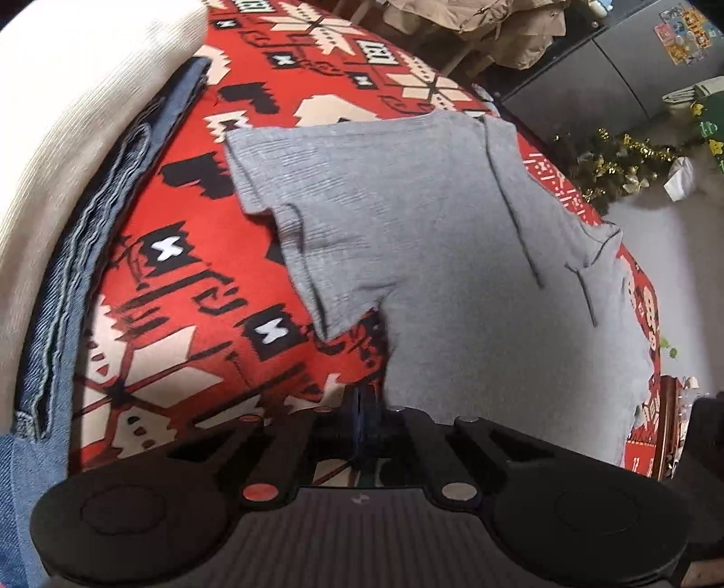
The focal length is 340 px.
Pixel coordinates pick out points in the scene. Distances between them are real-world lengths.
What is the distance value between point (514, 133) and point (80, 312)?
1.253ft

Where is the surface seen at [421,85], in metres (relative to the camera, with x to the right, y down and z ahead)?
(0.056, -0.216, 0.259)

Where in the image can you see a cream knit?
[76, 91]

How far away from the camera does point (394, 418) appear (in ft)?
0.34

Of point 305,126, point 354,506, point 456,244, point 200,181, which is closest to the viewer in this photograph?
point 354,506

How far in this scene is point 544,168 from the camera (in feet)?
1.10

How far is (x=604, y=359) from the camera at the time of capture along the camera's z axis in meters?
0.31

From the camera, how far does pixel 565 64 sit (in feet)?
3.07

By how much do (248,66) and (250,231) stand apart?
134mm

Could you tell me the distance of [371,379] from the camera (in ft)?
0.64

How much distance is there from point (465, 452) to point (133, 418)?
146 mm

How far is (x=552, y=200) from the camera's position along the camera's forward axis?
0.989 feet

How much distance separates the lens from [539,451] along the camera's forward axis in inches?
2.92

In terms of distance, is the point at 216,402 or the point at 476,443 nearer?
the point at 476,443

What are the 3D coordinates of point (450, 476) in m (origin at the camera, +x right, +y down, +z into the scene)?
(0.019, 0.034, 0.064)

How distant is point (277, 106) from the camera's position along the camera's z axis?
18.7 cm

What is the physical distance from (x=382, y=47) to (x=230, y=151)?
7.95 inches

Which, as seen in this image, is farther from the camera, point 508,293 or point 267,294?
point 508,293
